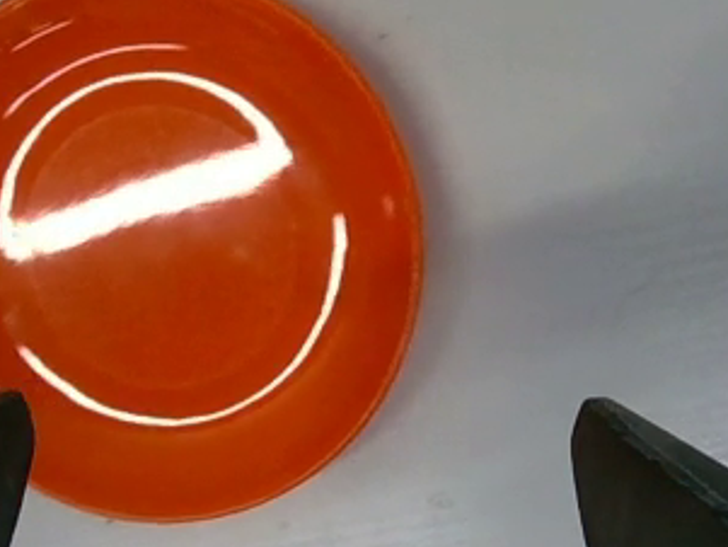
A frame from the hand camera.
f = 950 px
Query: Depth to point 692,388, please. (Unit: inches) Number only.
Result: 10.2
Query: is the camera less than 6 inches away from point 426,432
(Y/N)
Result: N.
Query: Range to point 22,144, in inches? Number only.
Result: 10.4
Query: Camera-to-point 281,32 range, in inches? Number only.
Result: 9.6
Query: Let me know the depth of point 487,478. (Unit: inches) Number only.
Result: 10.5
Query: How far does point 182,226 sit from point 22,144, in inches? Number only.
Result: 2.0
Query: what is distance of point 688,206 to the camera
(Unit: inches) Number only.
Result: 10.0
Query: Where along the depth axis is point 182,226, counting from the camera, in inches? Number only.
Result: 10.4
